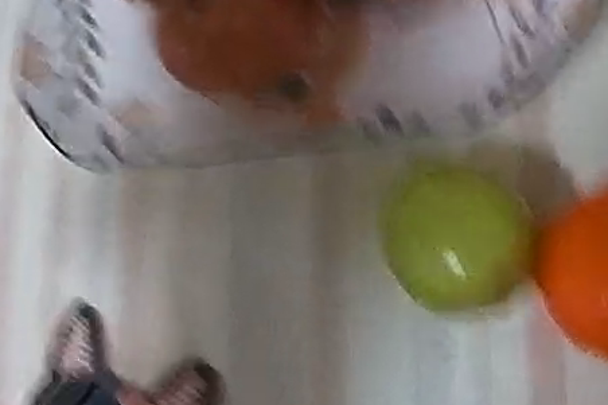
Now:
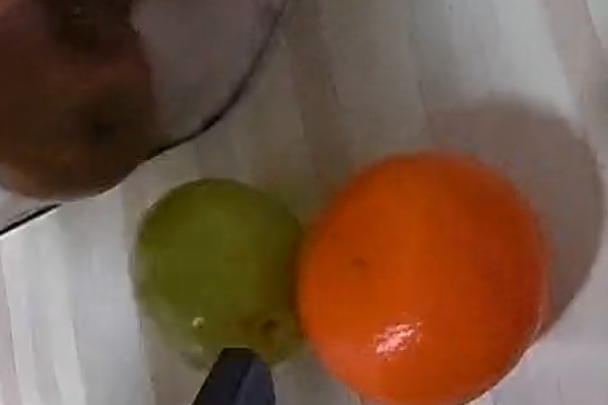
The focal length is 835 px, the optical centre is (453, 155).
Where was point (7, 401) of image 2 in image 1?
[119, 314]
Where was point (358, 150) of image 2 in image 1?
[562, 169]
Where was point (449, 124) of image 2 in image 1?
out of view
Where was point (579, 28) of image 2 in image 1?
out of view
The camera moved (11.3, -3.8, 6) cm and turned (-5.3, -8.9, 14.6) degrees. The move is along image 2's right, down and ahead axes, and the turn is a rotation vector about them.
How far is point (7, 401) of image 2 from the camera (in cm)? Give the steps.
Same point in image 1: (119, 314)
Lens distortion: too large to triangulate
Depth ≈ 30.2 cm
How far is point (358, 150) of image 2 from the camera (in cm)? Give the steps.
Same point in image 1: (562, 169)
Lens distortion: small
With the camera's turn undone = (562, 169) rotated by (5.3, 8.9, -14.6) degrees = (687, 46)
Shift in x = 687 - 358 = 329 px
Pixels from centre = 687 - 453 = 234 px
Depth = (focal length * move right - pixels from centre * move ahead) / shift = (835 * 11.3 - 234 * 6) / 329 = (9435.5 - 1404) / 329 = 8031.5 / 329 = 24.4 cm
